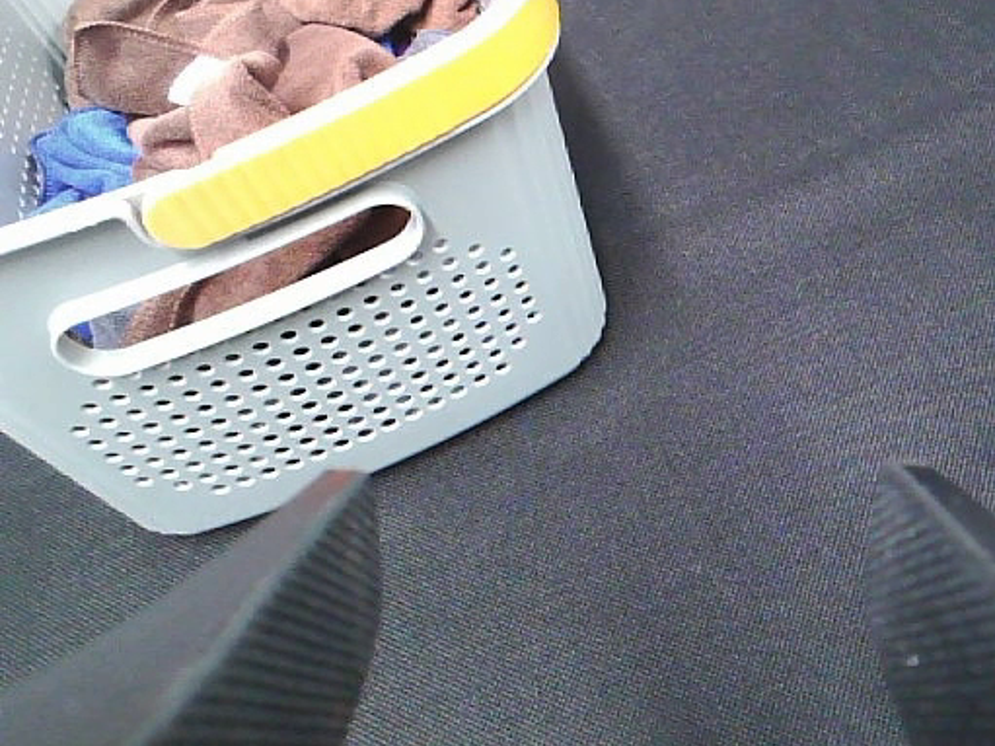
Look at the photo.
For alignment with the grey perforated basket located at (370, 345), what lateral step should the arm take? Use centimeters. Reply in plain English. Approximately 9 cm left.
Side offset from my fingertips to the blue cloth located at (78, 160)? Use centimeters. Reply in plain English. Around 26 cm left.
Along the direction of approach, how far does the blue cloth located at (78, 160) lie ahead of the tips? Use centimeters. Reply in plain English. Roughly 36 cm ahead of the tips.
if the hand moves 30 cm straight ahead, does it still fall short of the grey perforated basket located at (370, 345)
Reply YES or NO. NO
